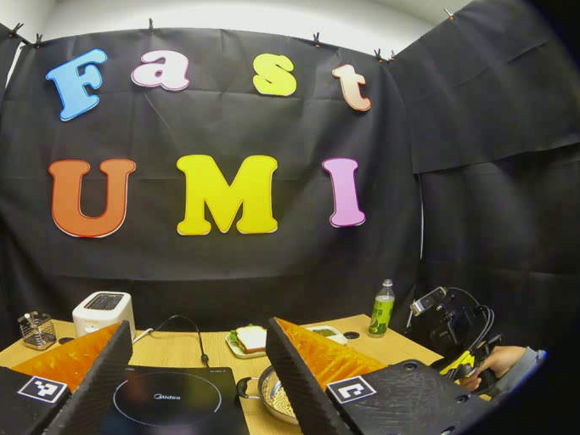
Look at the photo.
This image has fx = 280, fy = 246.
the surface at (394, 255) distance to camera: 43.9 inches
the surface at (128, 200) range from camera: 29.9 inches
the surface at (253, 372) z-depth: 21.8 inches
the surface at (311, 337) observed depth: 5.2 inches
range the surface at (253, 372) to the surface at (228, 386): 5.3 inches
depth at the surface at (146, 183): 31.0 inches
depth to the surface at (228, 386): 17.0 inches
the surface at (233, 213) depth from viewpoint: 35.4 inches
